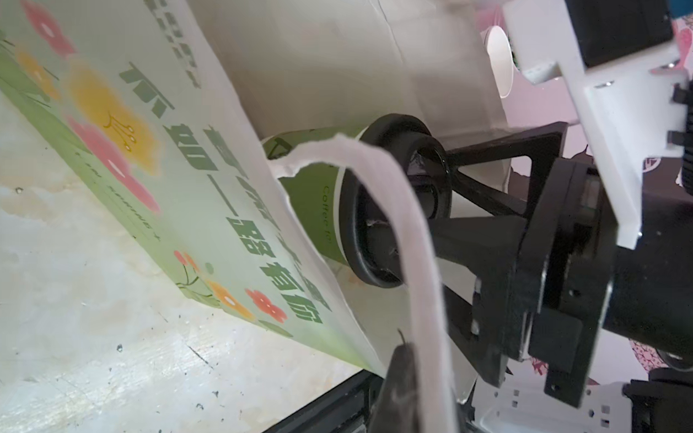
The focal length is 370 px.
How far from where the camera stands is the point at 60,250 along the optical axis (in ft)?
0.977

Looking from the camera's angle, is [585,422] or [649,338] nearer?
[649,338]

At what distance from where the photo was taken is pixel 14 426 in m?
0.295

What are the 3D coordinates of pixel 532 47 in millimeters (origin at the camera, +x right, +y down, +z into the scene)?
(62, -53, 109)

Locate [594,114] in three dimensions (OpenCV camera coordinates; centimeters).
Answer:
(7.9, -3.0, 10.3)

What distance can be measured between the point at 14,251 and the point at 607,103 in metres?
0.344

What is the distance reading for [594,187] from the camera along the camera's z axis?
0.130 metres

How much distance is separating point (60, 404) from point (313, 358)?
224 mm

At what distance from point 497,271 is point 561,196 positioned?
3.8 centimetres

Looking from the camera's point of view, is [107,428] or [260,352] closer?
[107,428]

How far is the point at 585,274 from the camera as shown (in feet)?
0.350

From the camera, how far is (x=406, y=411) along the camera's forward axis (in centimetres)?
7.5

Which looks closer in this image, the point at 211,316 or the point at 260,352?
the point at 211,316

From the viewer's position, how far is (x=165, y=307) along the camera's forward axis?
0.349 meters

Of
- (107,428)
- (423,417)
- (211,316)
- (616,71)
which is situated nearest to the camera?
(423,417)

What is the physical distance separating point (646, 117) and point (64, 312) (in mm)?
360

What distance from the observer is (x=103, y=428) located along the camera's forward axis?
330 millimetres

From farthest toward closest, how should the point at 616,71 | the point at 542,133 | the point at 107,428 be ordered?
the point at 107,428 > the point at 542,133 > the point at 616,71

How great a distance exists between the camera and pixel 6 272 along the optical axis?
0.923 ft

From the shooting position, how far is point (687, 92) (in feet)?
0.322

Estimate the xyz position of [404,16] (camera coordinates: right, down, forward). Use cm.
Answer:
(3.1, -10.0, 18.4)

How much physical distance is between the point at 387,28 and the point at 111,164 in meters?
0.170

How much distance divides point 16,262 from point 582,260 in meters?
0.329
